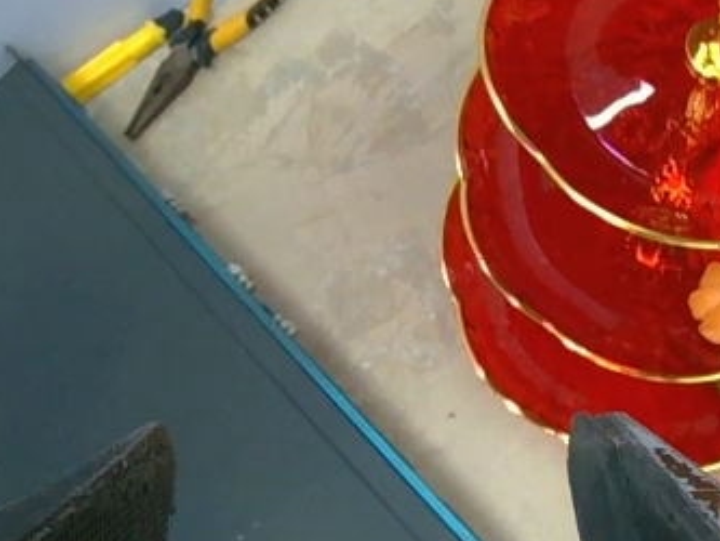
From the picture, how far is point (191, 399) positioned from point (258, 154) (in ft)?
0.548

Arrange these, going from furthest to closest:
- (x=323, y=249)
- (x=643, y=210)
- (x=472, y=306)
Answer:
(x=323, y=249) > (x=472, y=306) > (x=643, y=210)

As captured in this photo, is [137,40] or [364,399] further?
[137,40]

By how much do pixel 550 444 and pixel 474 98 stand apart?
0.196 m

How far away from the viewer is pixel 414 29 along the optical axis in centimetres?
58.9

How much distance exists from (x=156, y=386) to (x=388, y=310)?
0.441 feet

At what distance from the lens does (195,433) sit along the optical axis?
0.500 meters

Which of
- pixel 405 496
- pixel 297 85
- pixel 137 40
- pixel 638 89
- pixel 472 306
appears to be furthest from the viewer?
pixel 137 40

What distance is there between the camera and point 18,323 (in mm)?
549

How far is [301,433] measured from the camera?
0.484 meters

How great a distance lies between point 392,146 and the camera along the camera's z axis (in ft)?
1.864

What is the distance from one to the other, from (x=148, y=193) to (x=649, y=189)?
0.352 metres

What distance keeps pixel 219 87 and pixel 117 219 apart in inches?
4.69

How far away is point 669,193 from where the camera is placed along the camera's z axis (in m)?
0.273

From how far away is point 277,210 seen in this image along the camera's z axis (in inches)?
22.65

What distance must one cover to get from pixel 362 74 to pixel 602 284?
10.50 inches

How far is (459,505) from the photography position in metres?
0.494

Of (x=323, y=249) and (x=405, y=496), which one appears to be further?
(x=323, y=249)

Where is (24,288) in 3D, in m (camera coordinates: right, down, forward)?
(-0.193, 0.011, 0.555)

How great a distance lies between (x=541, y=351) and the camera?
487mm

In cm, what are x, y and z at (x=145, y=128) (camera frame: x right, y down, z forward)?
(-13.8, -9.2, 61.9)

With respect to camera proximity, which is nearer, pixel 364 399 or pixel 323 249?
pixel 364 399

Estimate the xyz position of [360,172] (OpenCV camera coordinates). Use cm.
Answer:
(0.1, -6.0, 56.9)
